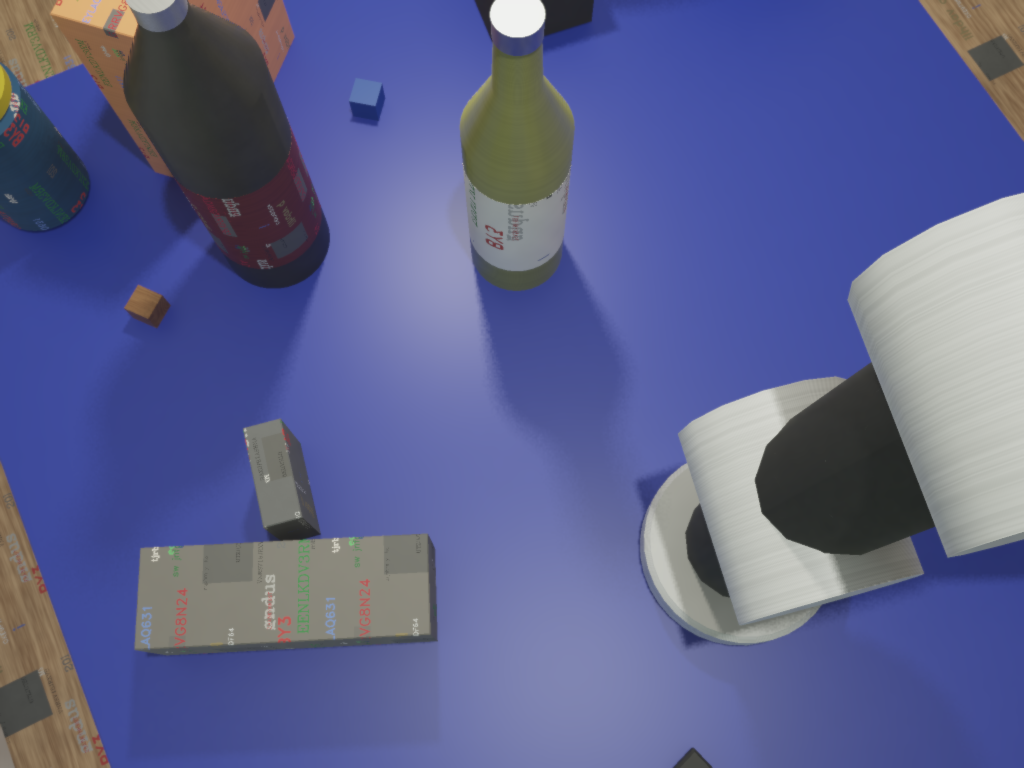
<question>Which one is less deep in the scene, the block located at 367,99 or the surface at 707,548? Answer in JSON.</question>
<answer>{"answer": "surface at 707,548"}</answer>
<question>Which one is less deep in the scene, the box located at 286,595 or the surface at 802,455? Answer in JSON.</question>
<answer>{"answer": "surface at 802,455"}</answer>
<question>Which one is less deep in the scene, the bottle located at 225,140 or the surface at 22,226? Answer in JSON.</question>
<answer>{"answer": "bottle located at 225,140"}</answer>
